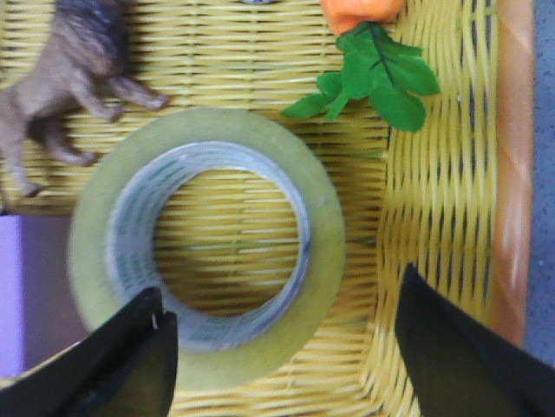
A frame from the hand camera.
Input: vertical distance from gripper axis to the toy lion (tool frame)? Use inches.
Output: Roughly 2.3 inches up.
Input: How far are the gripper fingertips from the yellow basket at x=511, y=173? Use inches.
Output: Around 4.2 inches to the yellow basket.
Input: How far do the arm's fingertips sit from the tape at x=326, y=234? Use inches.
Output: About 2.6 inches from the tape.
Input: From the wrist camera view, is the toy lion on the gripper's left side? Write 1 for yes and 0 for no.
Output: 1
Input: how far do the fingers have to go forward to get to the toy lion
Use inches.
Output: About 4.8 inches.
